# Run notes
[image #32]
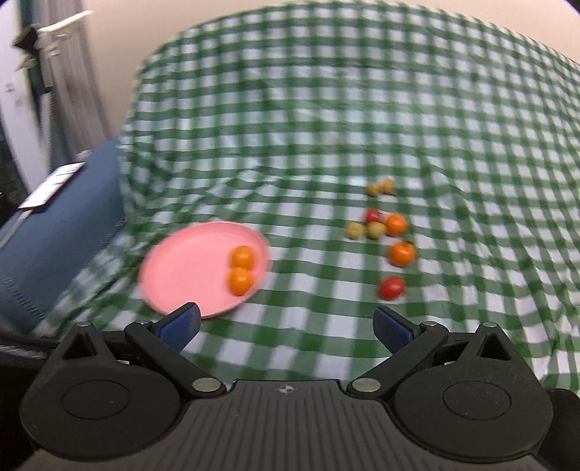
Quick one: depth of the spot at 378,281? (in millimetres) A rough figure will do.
About 354 mm from the camera.

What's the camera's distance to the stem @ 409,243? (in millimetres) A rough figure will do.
The camera is 393 mm from the stem @ 409,243.

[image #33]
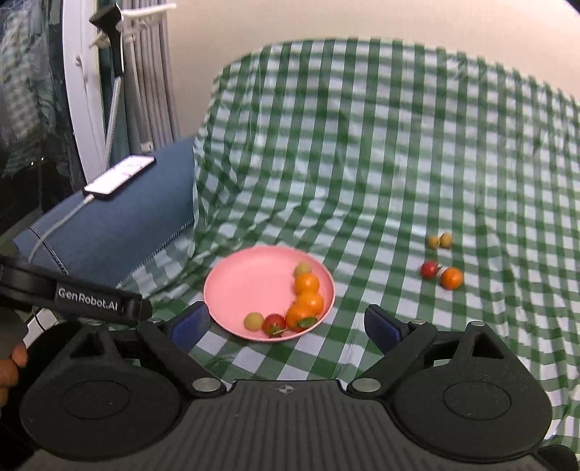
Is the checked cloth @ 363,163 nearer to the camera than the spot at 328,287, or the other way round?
Pretty sure it's the spot at 328,287.

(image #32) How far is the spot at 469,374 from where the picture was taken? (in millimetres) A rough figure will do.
The depth is 53 mm.

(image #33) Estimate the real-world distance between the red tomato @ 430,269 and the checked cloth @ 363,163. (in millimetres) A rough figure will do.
Roughly 314 mm in a straight line.

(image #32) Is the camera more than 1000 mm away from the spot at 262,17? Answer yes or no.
no

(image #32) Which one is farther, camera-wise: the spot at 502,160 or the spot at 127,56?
The spot at 127,56 lies farther out.

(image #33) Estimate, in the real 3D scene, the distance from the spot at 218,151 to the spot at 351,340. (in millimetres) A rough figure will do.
504 mm or so.

